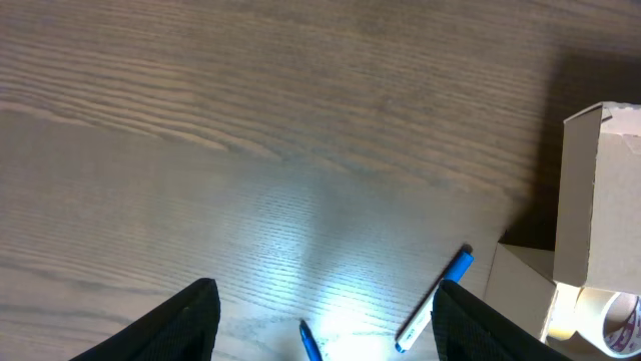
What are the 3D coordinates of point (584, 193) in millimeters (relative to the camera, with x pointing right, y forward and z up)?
(209, 257, -9)

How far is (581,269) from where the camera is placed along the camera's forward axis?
0.250 meters

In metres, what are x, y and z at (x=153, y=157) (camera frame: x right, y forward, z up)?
(-0.191, 0.365, 0.026)

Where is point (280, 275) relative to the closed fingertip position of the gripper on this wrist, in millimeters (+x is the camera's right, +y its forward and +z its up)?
(-48, 284, -76)

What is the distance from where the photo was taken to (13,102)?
36.4 centimetres

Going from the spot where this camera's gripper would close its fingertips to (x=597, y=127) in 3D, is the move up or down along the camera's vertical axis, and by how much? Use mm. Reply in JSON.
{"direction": "up", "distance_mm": 75}

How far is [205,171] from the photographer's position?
0.364m

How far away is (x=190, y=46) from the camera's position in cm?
34.1

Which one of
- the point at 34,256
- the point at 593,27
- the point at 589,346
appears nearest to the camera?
the point at 593,27

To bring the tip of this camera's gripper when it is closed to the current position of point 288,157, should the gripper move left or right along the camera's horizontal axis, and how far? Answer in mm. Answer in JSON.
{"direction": "left", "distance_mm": 36}

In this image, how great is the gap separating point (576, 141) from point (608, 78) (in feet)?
0.373

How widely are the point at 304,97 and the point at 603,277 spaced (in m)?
0.302

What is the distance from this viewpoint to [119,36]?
1.129 feet

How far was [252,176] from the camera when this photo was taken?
362mm

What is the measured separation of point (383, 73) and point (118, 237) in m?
0.356

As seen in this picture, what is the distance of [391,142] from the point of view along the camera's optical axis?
0.346m

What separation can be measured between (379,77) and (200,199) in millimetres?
237

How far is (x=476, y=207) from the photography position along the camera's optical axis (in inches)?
13.87

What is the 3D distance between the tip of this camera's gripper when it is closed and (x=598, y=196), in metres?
0.269

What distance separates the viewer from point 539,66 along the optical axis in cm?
32.4

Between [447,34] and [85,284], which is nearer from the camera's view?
[447,34]

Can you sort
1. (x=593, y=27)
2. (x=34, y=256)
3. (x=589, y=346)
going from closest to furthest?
1. (x=593, y=27)
2. (x=589, y=346)
3. (x=34, y=256)

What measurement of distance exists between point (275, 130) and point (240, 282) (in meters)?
0.183

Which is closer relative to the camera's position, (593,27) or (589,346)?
(593,27)

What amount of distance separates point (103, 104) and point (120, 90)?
1.03 inches

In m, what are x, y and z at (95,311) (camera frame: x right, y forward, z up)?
(-0.285, 0.404, -0.163)

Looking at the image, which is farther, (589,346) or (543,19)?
(589,346)
